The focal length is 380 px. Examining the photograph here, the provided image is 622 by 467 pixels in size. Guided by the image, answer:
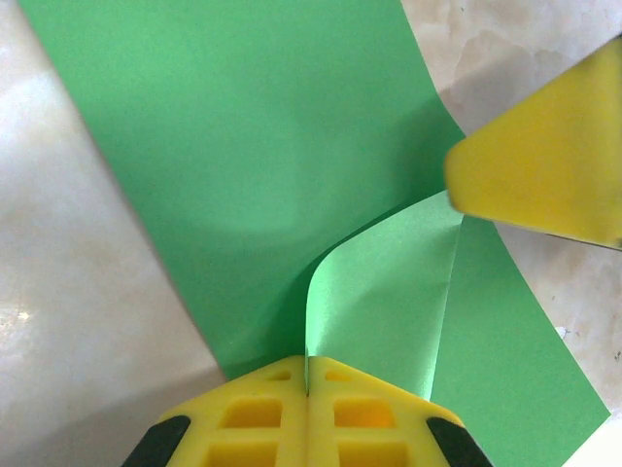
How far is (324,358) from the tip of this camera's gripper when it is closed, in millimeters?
9

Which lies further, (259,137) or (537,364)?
(537,364)

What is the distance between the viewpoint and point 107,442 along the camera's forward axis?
7.6 cm

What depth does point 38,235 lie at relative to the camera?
0.073m

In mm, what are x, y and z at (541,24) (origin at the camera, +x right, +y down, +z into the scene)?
(94, -84, 150)

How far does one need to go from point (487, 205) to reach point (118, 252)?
0.260 feet

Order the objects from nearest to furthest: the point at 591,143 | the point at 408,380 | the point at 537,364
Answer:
1. the point at 591,143
2. the point at 408,380
3. the point at 537,364

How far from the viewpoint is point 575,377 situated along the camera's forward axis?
0.485 ft

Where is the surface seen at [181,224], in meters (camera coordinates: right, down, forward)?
(-0.027, -0.003, 0.085)

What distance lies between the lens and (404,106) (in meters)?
0.116

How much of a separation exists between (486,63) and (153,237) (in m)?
0.126

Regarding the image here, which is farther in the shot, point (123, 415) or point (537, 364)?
point (537, 364)

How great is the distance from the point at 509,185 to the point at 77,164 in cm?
8.8

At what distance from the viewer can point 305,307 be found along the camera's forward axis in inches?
3.80

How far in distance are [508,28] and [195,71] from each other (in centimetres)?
12.1

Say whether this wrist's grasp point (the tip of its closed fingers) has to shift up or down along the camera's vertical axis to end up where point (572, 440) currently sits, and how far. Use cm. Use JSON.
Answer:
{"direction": "down", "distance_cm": 4.4}

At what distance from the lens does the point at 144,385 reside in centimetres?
8.0

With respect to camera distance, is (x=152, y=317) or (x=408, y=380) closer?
(x=152, y=317)

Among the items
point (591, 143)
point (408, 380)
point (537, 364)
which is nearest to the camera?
point (591, 143)

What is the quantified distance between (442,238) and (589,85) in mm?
58

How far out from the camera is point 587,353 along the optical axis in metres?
0.153

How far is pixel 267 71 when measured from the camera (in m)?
0.096

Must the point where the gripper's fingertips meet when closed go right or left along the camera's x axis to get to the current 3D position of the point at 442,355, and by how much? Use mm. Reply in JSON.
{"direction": "right", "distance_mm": 41}

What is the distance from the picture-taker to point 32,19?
0.243ft

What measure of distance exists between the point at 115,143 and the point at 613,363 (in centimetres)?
20.3

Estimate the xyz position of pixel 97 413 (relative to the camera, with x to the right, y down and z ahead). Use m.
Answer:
(-0.041, 0.035, 0.076)

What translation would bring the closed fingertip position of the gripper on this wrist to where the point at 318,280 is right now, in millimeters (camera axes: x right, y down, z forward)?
(3, -23, 3)
